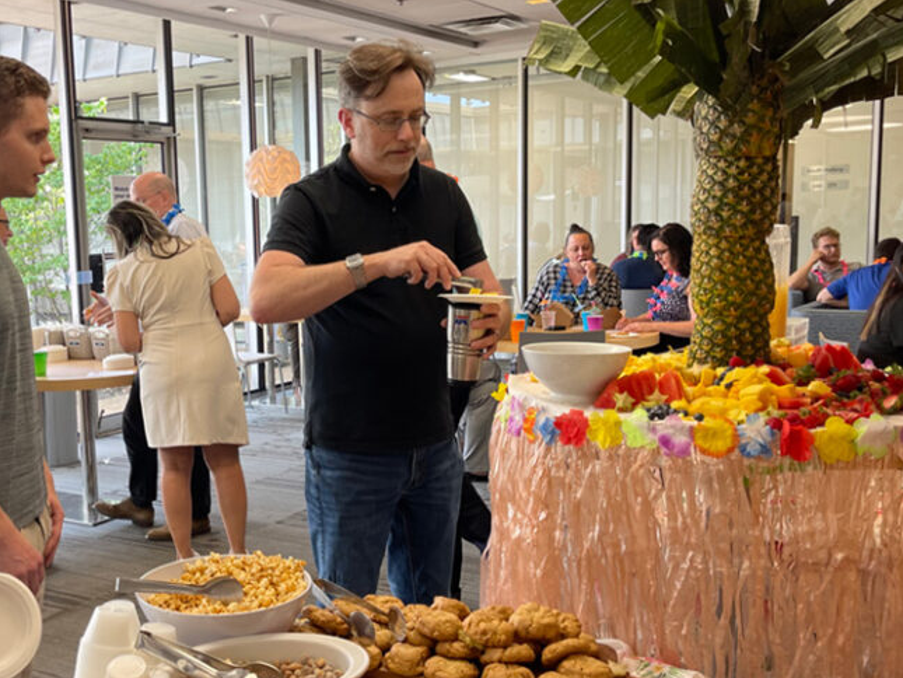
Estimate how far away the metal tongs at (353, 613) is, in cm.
150.1
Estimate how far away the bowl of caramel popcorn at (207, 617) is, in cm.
138.7
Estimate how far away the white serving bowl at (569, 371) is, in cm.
184.9
